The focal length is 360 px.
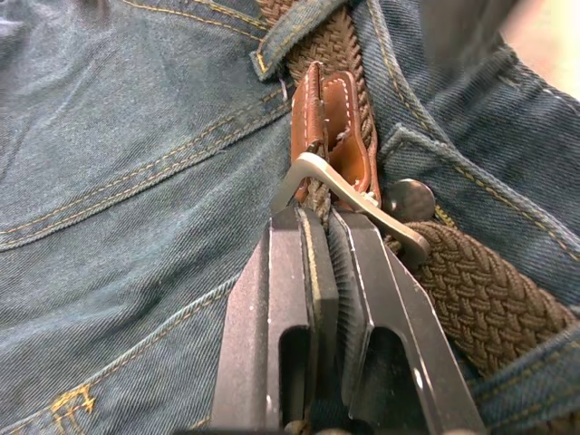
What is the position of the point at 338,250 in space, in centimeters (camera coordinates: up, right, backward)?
(-0.7, 1.0, -7.5)

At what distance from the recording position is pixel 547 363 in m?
0.071

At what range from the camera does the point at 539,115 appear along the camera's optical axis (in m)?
0.098

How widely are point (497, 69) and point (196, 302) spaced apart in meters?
0.121

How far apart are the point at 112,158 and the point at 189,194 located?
0.165ft

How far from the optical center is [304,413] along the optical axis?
6.6 cm

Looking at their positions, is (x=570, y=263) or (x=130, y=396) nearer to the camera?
(x=570, y=263)

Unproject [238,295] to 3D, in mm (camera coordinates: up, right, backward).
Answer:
(-14, -9, -64)

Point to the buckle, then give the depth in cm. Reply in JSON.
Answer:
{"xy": [350, 194], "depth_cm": 8.5}

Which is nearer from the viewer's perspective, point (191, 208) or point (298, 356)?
point (298, 356)

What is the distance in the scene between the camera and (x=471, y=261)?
0.081 m

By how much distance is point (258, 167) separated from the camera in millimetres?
131

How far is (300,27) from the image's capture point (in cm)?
11.9

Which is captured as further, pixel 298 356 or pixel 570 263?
pixel 570 263

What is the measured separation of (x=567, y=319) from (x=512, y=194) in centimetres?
3.4

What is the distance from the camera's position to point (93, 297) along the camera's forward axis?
148 millimetres

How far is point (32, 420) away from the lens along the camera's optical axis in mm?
135

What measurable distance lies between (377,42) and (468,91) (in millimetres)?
32
